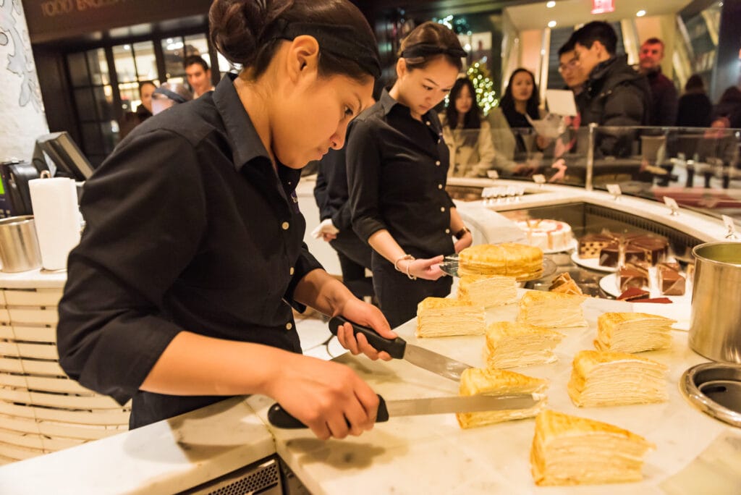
Q: At what distance from the camera does the crepe cake located at (585, 451) appear?
1: 254.5 centimetres
2: 76.6 centimetres
3: 42.0 centimetres
4: 139.7 centimetres
A: 2
Q: If you measured straight from the silver tray located at (454, 269) to pixel (246, 185) with a ruler, what would you get?
1: 74.4 centimetres
2: 132.3 centimetres
A: 1
Q: Is the cake server located at (425, 407) farther from the camera than the silver tray located at (454, 269), or is it the other way around?
1: the silver tray
2: the cake server
A: 1
